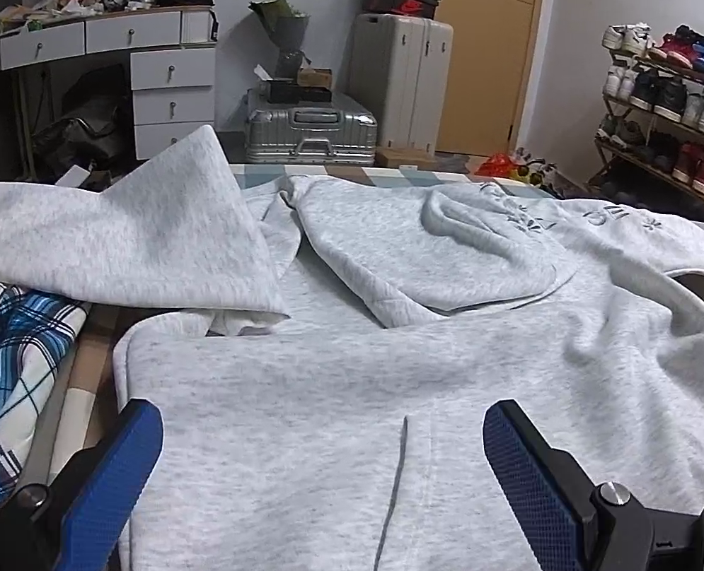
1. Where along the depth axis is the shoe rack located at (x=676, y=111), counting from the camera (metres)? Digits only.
1.045
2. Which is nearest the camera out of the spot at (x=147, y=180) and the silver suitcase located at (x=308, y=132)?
spot at (x=147, y=180)
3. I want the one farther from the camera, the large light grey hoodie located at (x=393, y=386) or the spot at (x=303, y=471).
large light grey hoodie located at (x=393, y=386)
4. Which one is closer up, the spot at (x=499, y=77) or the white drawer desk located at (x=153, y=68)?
white drawer desk located at (x=153, y=68)
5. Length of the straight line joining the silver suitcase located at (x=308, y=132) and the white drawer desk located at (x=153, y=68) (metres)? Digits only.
0.635
